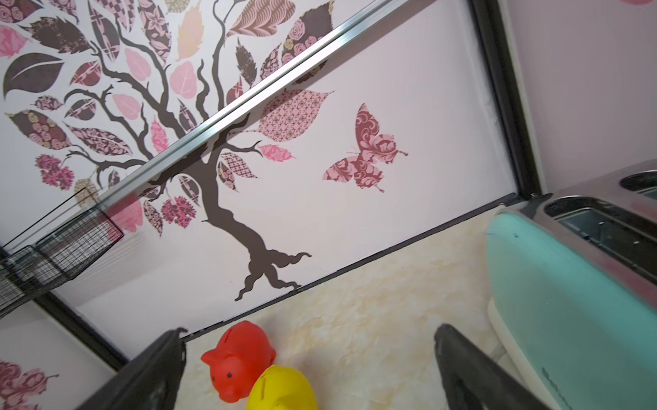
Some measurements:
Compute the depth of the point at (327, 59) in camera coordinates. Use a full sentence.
The camera sees the point at (327, 59) at a depth of 504 mm.
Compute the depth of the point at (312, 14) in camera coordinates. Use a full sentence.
The camera sees the point at (312, 14) at a depth of 459 mm.
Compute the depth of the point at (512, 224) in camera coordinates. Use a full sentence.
The camera sees the point at (512, 224) at a depth of 258 mm.
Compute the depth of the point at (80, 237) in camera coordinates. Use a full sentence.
The camera sees the point at (80, 237) at a depth of 598 mm.
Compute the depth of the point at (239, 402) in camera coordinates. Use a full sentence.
The camera sees the point at (239, 402) at a depth of 484 mm.
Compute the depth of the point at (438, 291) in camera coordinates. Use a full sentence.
The camera sees the point at (438, 291) at a depth of 474 mm.
